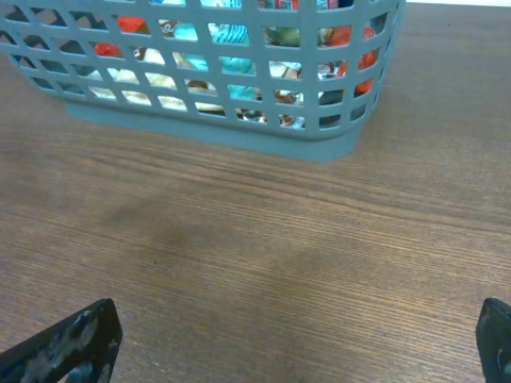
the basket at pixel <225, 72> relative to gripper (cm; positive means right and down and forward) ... -5.6, -4.5, +18.9
